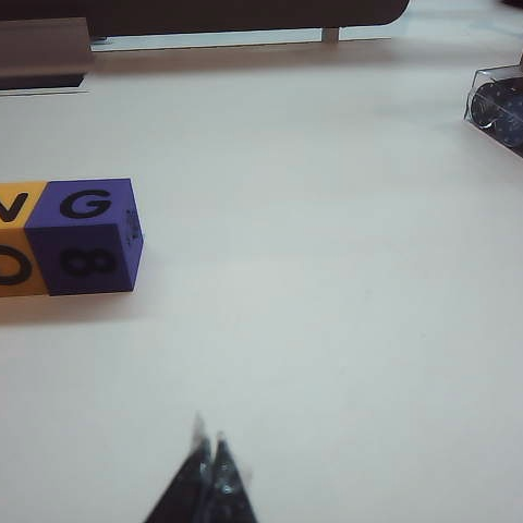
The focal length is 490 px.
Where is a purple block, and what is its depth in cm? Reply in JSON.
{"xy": [83, 223], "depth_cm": 27.1}
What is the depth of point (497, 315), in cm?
28.3
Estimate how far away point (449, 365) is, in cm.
25.5
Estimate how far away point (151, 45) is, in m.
0.71
